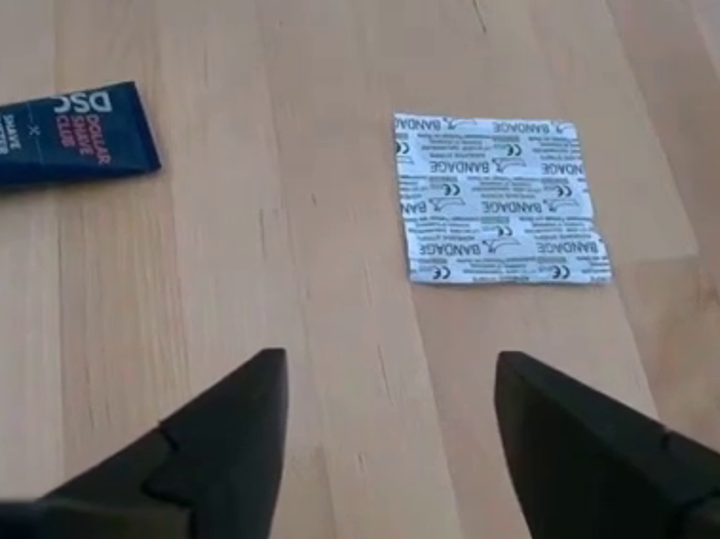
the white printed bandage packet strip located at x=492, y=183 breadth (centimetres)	9
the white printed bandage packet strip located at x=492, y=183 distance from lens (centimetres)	28
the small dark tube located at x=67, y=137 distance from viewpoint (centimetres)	25
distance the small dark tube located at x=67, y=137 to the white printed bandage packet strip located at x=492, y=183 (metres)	0.18
